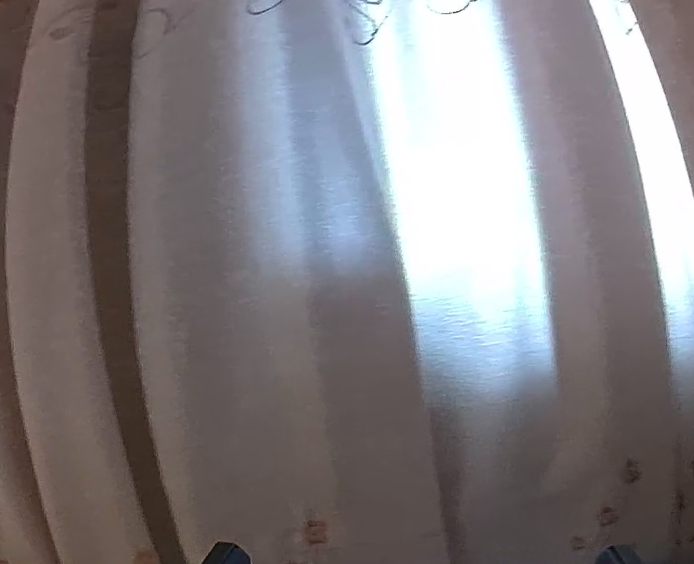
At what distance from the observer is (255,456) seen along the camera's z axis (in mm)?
321

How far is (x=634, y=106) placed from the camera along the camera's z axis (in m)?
0.33

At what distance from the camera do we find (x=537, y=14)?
13.15 inches

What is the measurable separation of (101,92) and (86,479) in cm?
29.0

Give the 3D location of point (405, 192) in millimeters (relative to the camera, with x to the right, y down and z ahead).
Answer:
(39, -63, 352)

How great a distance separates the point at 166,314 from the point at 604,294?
0.29 meters

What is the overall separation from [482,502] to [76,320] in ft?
1.01

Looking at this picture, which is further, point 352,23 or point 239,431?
point 352,23

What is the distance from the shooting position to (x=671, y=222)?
0.33m

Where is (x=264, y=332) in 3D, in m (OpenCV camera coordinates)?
(-0.052, 0.031, 0.324)

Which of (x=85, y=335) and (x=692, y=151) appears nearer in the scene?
(x=692, y=151)

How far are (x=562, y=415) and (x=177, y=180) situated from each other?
31.0 centimetres

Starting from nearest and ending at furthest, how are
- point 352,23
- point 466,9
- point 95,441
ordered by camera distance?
point 95,441 < point 466,9 < point 352,23

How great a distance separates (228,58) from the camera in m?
0.34

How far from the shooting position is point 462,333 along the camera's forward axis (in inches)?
13.14

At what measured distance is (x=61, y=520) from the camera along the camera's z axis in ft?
1.03

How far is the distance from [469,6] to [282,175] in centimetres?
20.1

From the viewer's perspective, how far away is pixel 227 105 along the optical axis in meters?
0.34

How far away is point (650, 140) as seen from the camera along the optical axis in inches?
12.98

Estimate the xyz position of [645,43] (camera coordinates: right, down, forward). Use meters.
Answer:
(0.193, -0.181, 0.290)

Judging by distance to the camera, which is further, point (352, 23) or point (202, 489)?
point (352, 23)

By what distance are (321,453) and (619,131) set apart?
0.31 m

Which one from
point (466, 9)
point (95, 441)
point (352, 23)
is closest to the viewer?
point (95, 441)
